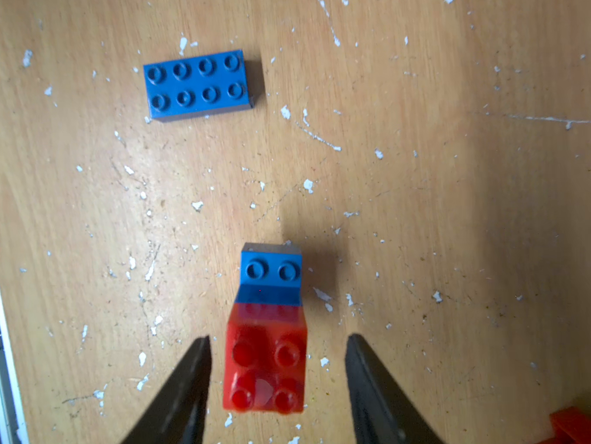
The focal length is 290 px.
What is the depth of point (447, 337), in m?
0.21
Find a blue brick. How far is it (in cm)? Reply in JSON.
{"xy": [194, 87], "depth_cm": 18.1}
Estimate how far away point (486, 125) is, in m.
0.20
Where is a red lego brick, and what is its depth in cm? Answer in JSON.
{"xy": [266, 328], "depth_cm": 11.0}
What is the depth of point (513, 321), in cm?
20.5
